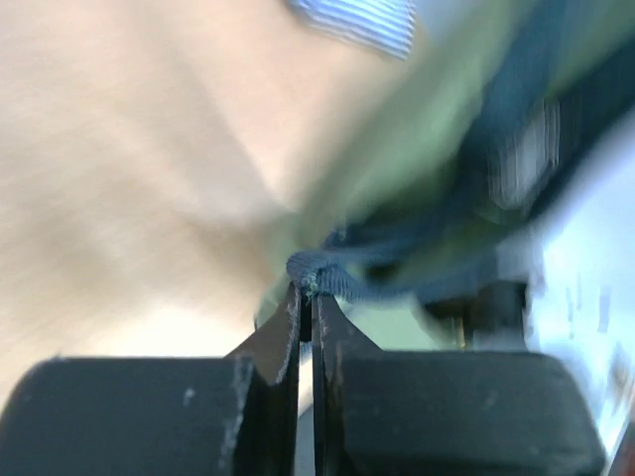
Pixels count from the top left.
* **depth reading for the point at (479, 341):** 45.1 cm
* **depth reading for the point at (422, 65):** 58.8 cm
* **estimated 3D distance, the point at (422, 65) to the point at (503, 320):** 39.0 cm
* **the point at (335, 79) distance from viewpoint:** 50.2 cm
